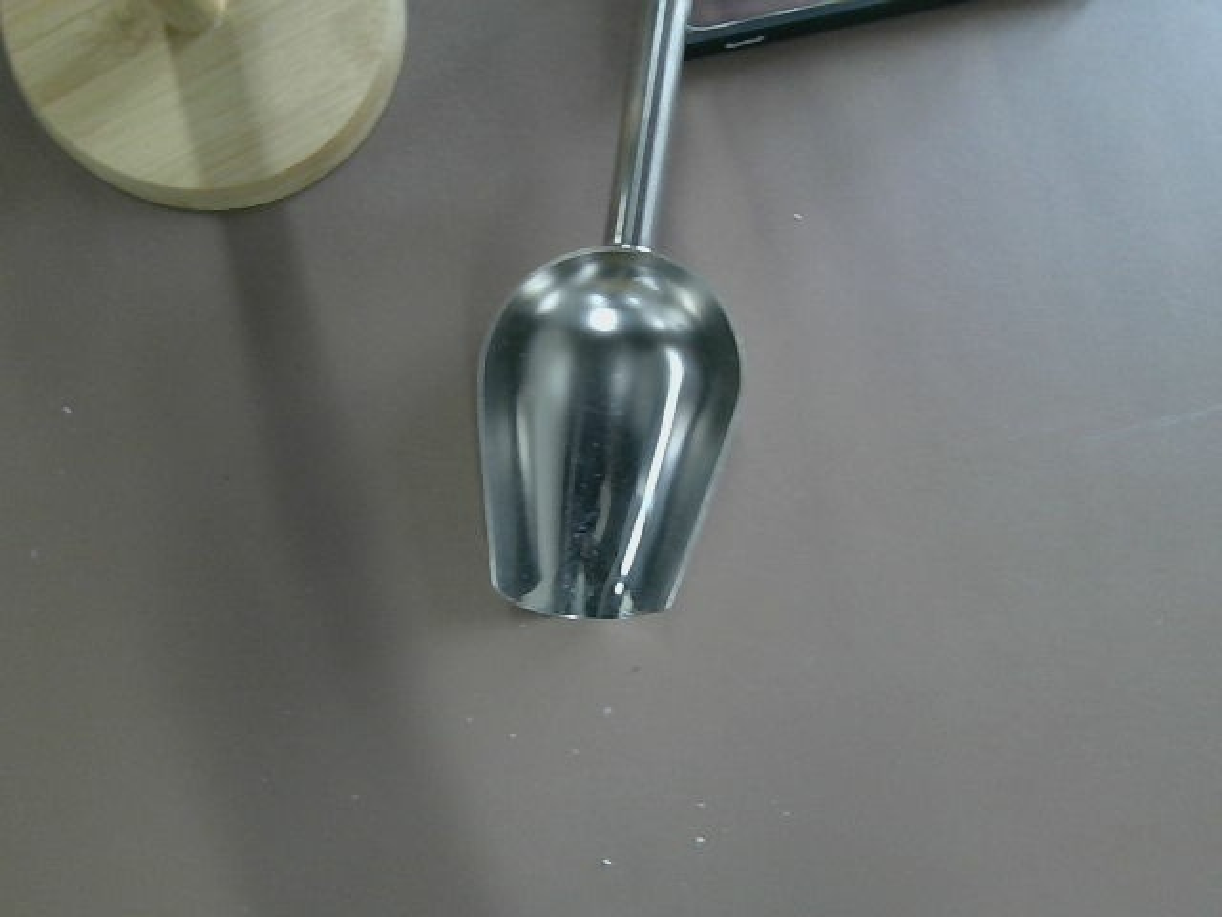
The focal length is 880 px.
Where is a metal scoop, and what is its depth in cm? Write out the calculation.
Position in the image: (608, 381)
Edges: (505, 309), (722, 309)
Span in pixels = 722 - 505 = 217 px
Real span: about 7.9 cm
Depth = focal length * real span / span in pixels = 880 * 7.9 / 217 = 32.0 cm
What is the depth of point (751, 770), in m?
0.371
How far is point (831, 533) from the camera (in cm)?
37.3
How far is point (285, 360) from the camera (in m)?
0.351
